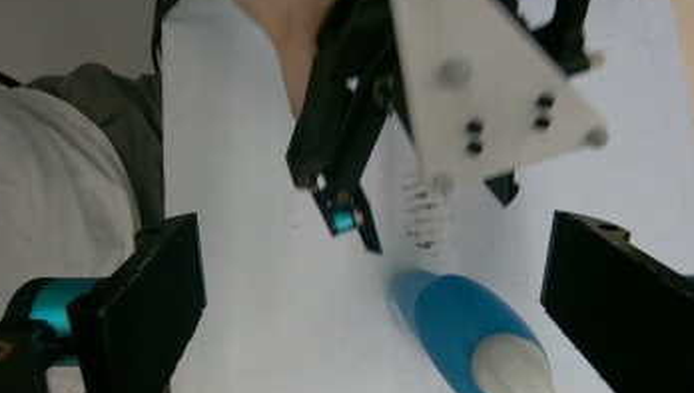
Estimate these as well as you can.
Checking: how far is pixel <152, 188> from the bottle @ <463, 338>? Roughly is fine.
Approx. 37cm.
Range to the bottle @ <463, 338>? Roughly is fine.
Approx. 21cm.
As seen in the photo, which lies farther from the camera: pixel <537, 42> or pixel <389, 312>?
Pixel <389, 312>.
